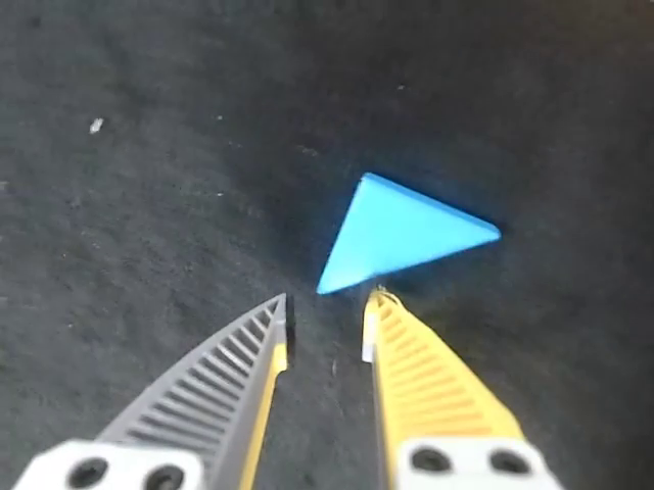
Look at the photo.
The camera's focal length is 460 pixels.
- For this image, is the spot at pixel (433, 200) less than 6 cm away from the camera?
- Nope.
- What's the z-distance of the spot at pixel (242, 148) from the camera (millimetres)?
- The depth is 121 mm.
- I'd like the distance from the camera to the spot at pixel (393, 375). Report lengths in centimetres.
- Somewhere near 9.7 cm.
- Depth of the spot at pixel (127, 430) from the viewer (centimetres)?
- It's 8.0 cm away.
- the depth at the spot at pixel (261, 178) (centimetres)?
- 12.4 cm.
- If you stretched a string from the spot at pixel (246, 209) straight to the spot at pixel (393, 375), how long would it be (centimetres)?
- approx 6.0 cm
